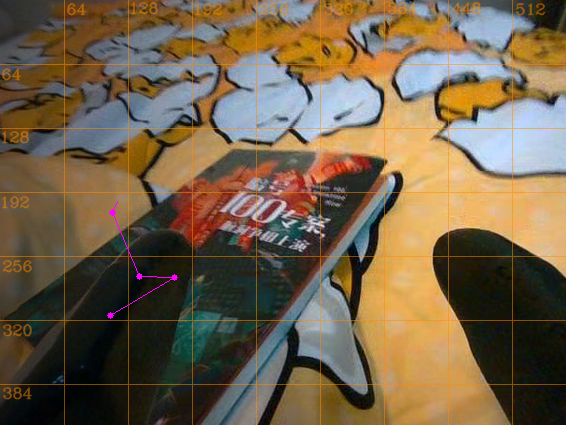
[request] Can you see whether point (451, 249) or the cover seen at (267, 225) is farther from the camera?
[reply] The cover seen at (267, 225)
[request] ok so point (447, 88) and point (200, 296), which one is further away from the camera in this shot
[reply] Point (447, 88)
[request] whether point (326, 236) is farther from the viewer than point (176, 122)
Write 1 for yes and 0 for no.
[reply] 0
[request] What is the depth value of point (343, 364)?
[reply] 15.5 cm
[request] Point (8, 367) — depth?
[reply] 17.6 cm
